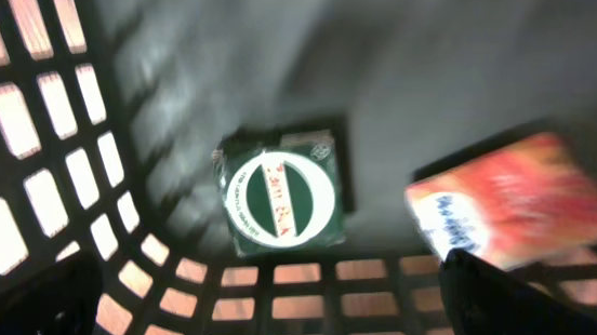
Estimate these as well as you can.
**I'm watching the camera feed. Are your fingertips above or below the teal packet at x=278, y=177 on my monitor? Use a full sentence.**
The fingertips appear below the teal packet at x=278, y=177 in the image.

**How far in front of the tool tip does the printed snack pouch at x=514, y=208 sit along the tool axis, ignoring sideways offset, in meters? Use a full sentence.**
Along the gripper's pointing direction, the printed snack pouch at x=514, y=208 lies ahead of the fingertips by 0.061 meters.

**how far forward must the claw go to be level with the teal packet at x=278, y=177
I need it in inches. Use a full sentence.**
Ignoring sideways offset, the teal packet at x=278, y=177 is ahead of the fingertips along the gripper's axis by 3.3 inches.

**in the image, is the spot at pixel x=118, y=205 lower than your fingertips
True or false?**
False.

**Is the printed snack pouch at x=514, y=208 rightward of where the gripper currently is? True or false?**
True.

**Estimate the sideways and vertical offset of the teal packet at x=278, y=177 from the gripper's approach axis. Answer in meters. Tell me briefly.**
Move 0.006 meters to the right and 0.022 meters down.

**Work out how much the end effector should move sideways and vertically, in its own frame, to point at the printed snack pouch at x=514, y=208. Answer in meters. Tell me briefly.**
You'd move 0.114 meters to the right and 0.024 meters down.

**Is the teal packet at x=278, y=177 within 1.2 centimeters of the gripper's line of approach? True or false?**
False.

